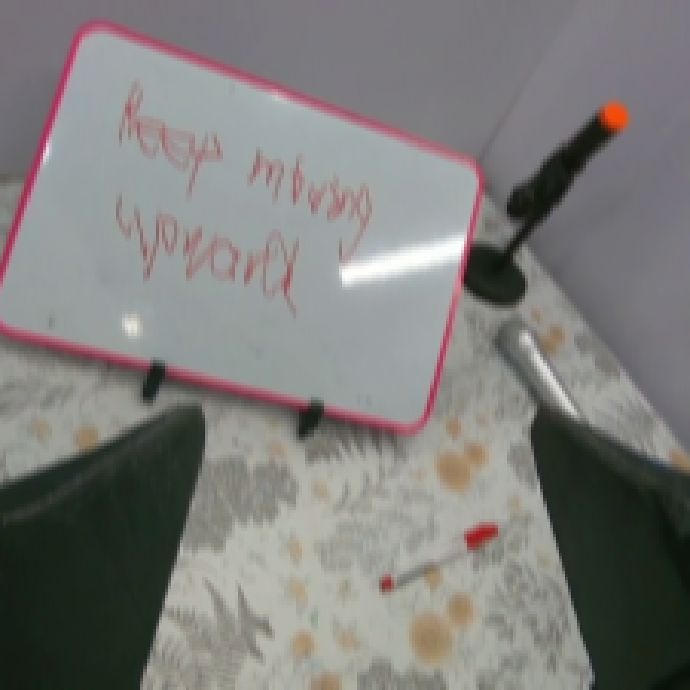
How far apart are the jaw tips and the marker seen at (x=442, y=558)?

435 mm

